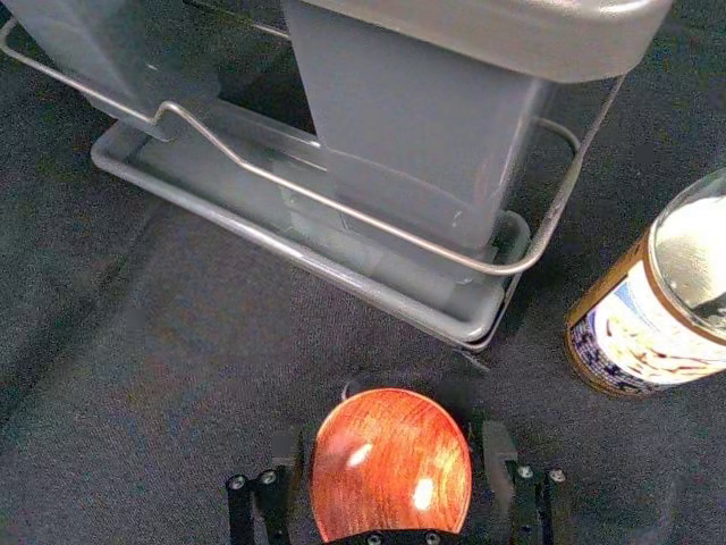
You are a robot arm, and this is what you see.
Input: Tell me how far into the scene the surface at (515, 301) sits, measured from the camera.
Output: 0.209 m
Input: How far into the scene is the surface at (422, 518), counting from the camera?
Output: 0.163 m
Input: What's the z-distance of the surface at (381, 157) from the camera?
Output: 0.130 m
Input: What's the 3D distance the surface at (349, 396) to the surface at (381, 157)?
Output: 0.112 m
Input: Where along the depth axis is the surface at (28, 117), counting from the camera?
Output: 0.289 m
